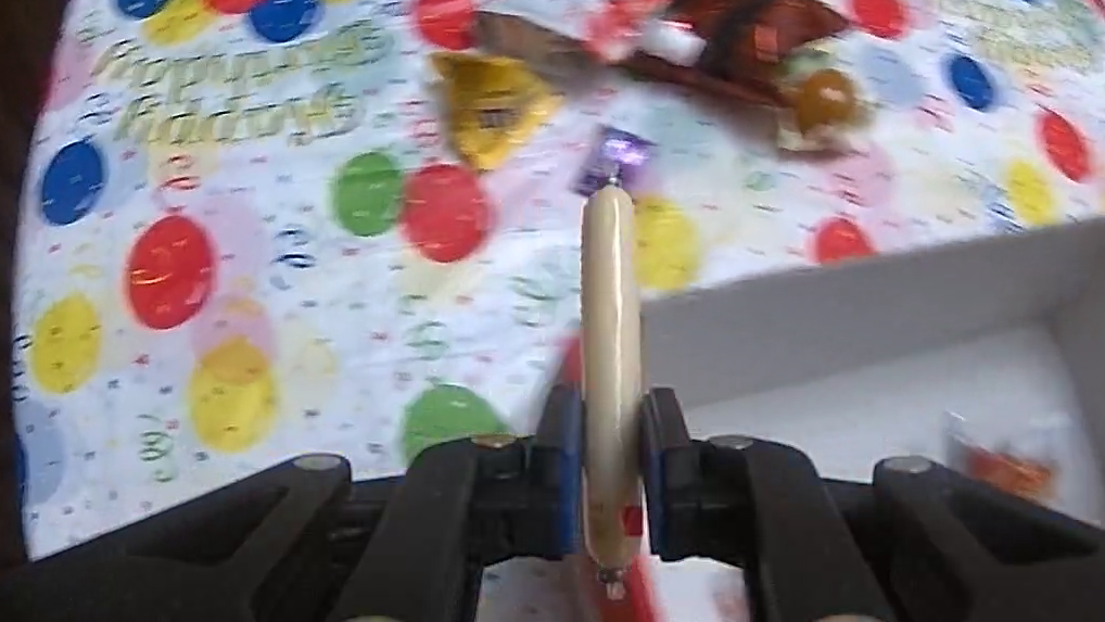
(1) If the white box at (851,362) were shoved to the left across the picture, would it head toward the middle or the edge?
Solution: The middle
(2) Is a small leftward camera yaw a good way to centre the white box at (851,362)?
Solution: No
